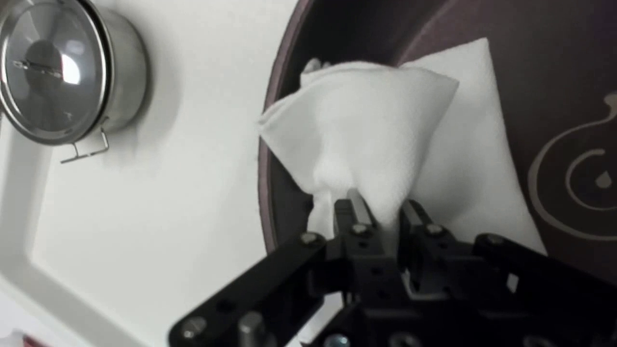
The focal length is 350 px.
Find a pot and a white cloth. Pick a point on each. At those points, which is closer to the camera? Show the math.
Pot: at (71, 54), depth ≈ 22.9 cm
White cloth: at (356, 133), depth ≈ 15.1 cm
Depths: 15.1 < 22.9
Answer: white cloth
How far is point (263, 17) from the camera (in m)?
0.22
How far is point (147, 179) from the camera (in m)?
0.27
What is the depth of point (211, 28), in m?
0.23
